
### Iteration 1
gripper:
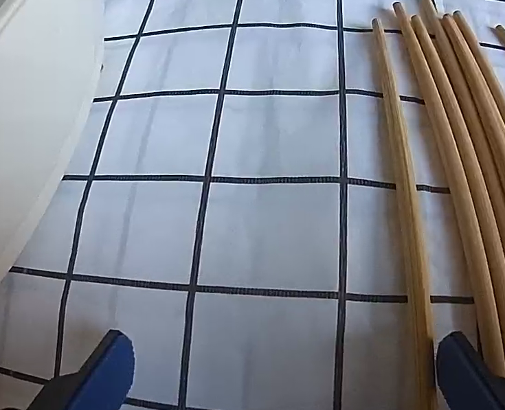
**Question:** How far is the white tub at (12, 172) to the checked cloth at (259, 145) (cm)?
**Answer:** Approximately 8.4cm.

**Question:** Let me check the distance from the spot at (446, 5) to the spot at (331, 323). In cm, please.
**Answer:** Approximately 16.1cm.


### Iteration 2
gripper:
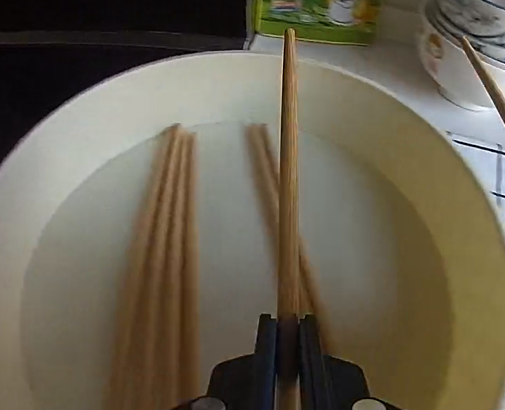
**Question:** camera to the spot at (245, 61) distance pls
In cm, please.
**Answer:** Approximately 26.6cm.

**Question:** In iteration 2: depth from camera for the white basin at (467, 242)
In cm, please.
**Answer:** Approximately 21.6cm.

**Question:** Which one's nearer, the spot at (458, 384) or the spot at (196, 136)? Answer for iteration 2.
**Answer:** The spot at (458, 384).

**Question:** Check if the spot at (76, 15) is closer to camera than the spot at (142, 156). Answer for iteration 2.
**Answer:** Nope.

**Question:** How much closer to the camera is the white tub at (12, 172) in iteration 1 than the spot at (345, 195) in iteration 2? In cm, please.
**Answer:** 15.7cm.

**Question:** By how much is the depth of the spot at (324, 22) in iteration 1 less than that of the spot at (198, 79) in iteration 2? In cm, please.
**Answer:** 10.1cm.

